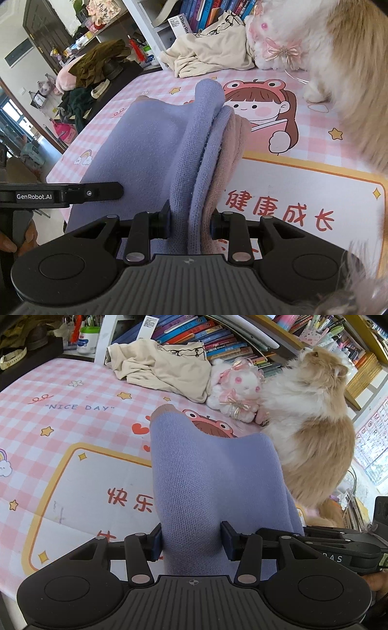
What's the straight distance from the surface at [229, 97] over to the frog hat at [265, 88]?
0.078 metres
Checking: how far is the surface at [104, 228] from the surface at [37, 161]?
4.223 metres
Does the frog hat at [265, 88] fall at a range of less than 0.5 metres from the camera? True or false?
True
